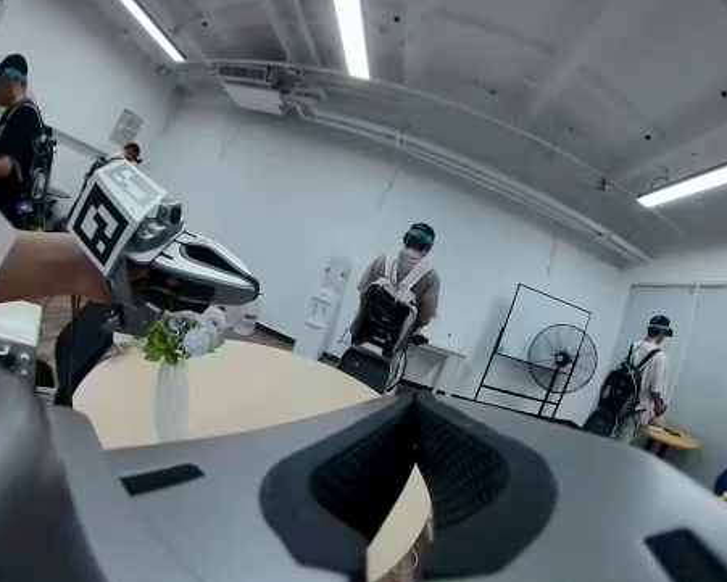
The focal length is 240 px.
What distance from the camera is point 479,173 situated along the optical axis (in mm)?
2251

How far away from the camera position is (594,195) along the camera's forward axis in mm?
2191

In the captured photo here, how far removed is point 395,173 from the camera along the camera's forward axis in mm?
2867

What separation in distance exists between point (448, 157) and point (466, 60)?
44.19 inches

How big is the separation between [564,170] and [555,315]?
193.1 cm

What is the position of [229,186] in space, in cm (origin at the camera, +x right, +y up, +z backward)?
(-194.7, 142.2, -320.6)

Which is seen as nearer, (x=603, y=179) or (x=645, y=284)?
(x=603, y=179)

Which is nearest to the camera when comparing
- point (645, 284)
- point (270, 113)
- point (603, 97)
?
point (603, 97)

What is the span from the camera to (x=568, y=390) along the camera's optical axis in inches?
78.01

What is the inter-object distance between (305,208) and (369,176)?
915 mm

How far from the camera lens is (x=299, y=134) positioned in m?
3.041

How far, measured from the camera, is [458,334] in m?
2.814

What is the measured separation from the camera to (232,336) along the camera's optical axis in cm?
272.0

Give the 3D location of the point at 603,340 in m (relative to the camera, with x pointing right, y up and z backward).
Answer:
(3.362, -0.817, -2.420)

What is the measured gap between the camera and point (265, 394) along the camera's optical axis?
31.96 inches

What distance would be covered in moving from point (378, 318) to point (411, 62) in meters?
2.816

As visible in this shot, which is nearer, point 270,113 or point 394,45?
point 394,45

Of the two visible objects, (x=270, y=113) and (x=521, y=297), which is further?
(x=270, y=113)

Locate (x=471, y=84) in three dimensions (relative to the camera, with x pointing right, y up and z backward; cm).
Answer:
(112.4, 238.6, -204.7)

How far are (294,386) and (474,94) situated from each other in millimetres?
3333

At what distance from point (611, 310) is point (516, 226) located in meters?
1.996

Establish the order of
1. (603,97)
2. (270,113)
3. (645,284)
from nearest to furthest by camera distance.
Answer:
(603,97)
(645,284)
(270,113)

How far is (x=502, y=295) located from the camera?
2712mm
